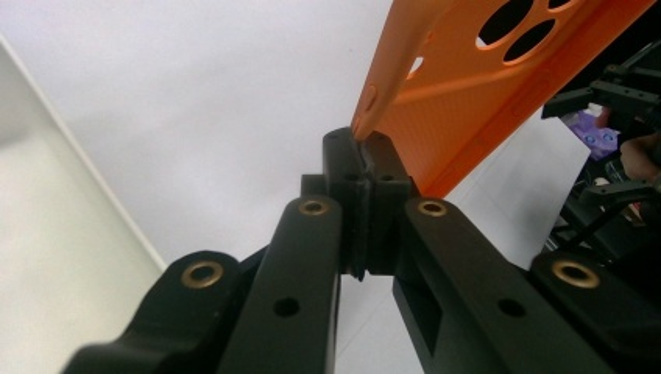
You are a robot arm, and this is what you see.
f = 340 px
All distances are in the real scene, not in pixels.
From point 314,70 to point 141,159 it is 0.20 m.
From the viewpoint of this photo, point 141,159 is 0.25 m away.
Relative to the camera, point 314,70 sits at a depth of 0.36 m.
In camera coordinates, point 175,59 has a depth of 0.30 m.
